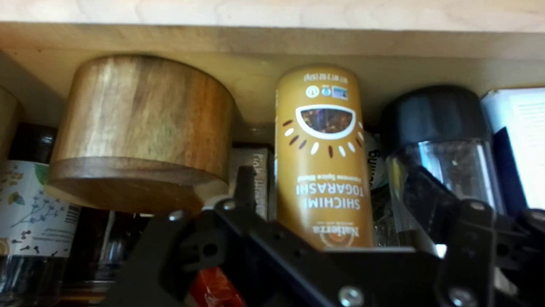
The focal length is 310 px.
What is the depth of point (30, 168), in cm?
22.4
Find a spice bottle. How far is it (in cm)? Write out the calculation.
Pixel: (320, 161)
Endpoints: (275, 161), (364, 153)
Size in pixels = sqrt((364 - 275)^2 + (161 - 153)^2) = 89 px
Physical size ≈ 4.5 cm
Distance = focal length * physical size / size in pixels = 310 * 4.5 / 89 = 15.7 cm
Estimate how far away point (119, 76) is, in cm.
15.0
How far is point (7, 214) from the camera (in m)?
0.210
